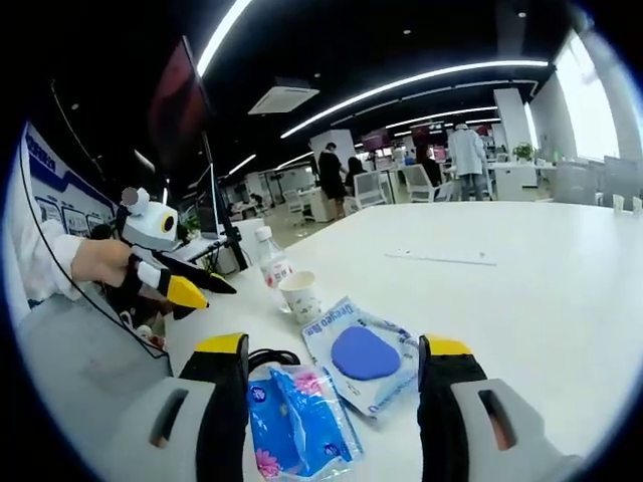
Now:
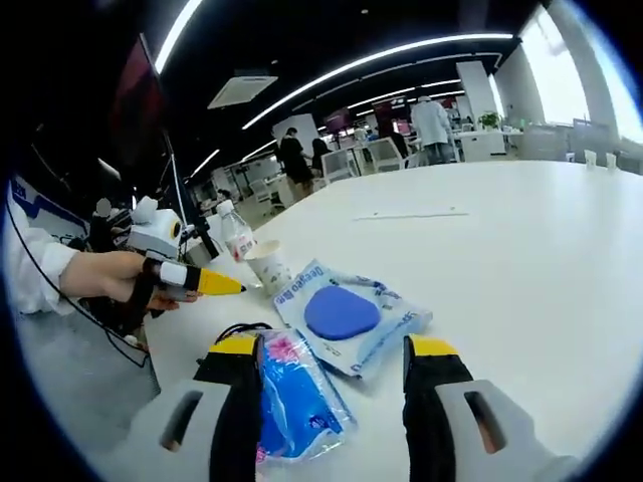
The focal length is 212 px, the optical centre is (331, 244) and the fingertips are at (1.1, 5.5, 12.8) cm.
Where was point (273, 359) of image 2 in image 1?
[299, 391]
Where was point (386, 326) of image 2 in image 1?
[404, 375]
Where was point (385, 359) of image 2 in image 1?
[400, 404]
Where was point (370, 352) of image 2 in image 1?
[387, 397]
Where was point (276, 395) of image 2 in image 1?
[300, 423]
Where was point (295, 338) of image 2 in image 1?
[321, 374]
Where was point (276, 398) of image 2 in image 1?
[299, 425]
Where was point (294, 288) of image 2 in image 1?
[323, 323]
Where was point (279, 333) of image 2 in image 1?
[307, 368]
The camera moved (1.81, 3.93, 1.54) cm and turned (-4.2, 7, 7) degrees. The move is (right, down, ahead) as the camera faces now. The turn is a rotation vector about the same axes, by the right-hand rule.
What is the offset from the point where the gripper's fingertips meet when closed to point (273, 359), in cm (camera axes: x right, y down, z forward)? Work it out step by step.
In image 1: (299, 391)
Lens distortion: too large to triangulate
Depth by eye: about 17.7 cm
Right of the camera: about -5.6 cm
Down from the camera: about 11.1 cm
From the fingertips = (right, down, depth) - fingertips = (-5.6, 11.1, 17.7) - (1.1, 5.5, 12.8) = (-6.7, 5.6, 4.9) cm
If I closed now, would that point be between the fingertips? no
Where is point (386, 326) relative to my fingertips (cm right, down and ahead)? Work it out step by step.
In image 1: (404, 375)
Lens distortion: too large to triangulate
Depth by eye: about 20.9 cm
Right of the camera: about 5.9 cm
Down from the camera: about 8.8 cm
From the fingertips = (right, down, depth) - fingertips = (5.9, 8.8, 20.9) - (1.1, 5.5, 12.8) = (4.8, 3.3, 8.1) cm
If I closed now, would that point be between the fingertips? no
